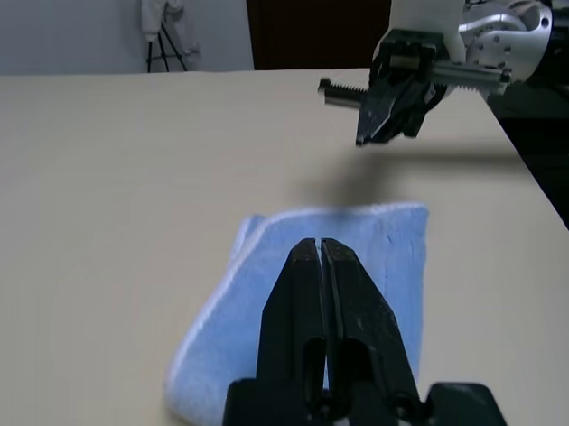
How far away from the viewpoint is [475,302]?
0.248m

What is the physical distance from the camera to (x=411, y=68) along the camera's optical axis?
270 mm

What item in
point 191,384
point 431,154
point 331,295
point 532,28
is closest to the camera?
point 331,295

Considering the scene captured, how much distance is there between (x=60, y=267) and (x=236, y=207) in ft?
0.541

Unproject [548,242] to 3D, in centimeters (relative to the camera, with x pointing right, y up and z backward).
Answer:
(21.6, -2.4, -29.0)

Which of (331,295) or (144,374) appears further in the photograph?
(144,374)

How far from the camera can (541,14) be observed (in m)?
0.298

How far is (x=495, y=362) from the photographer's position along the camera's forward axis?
213 millimetres

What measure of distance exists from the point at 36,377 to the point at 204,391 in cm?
11.9

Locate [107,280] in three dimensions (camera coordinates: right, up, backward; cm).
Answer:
(-14.5, -5.5, -29.2)

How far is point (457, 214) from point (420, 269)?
89mm

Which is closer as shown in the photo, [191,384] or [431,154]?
[191,384]

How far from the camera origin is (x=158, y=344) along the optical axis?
239 mm

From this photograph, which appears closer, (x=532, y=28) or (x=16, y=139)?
(x=532, y=28)

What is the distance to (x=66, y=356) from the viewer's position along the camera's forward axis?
0.237 meters

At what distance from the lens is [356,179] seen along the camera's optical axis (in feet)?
1.255

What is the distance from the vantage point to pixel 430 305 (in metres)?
0.249

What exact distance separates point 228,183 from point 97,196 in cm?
15.1

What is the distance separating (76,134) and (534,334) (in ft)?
2.010

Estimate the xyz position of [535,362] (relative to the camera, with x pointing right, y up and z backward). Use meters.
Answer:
(0.149, -0.089, -0.211)

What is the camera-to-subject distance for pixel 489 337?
226 millimetres

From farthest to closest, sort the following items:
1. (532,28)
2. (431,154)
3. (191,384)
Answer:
(431,154) → (532,28) → (191,384)

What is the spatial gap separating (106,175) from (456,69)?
15.54 inches
